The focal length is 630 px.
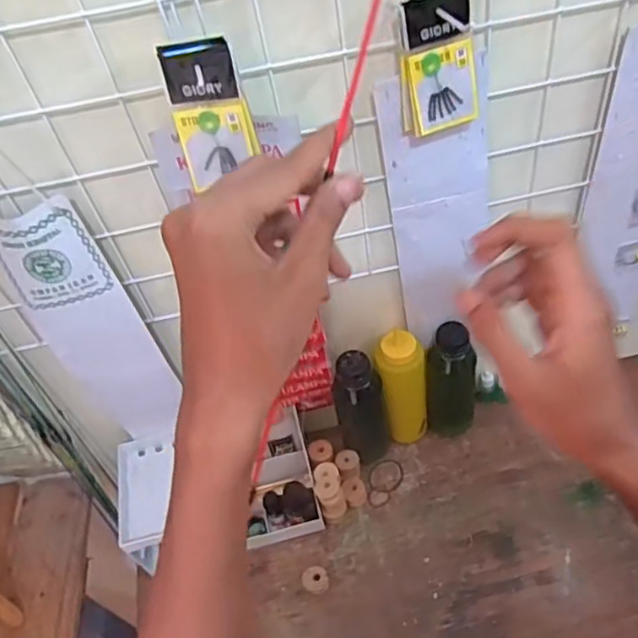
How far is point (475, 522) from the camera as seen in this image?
76.3 centimetres

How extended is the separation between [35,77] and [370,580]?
23.90 inches

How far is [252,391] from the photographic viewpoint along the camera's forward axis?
11.16 inches

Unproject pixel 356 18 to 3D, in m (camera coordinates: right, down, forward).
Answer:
(0.031, -0.222, 0.502)

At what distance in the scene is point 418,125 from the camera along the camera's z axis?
52.5 centimetres

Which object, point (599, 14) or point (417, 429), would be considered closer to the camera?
point (599, 14)

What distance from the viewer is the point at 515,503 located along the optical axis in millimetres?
763

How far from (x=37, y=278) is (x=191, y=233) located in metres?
0.351

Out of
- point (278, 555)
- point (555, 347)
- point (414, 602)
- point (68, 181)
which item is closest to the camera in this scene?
point (555, 347)

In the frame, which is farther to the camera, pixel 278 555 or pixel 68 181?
pixel 278 555

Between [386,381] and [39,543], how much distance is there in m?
0.456

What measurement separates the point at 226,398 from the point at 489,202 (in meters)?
0.453

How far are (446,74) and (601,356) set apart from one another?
282 millimetres

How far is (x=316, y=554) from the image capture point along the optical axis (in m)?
0.773

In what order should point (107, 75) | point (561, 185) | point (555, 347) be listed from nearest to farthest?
point (555, 347) → point (107, 75) → point (561, 185)

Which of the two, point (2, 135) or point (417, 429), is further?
point (417, 429)

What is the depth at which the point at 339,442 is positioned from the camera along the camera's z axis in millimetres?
850

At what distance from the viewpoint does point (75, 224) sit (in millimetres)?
570

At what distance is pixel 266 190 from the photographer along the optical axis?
290 mm

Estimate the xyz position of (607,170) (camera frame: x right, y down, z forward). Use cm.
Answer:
(28.8, -14.5, 62.3)

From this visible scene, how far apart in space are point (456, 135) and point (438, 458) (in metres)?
0.445

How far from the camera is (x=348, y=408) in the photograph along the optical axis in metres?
0.776

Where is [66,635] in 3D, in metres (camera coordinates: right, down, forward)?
(-0.273, 0.347, 0.682)
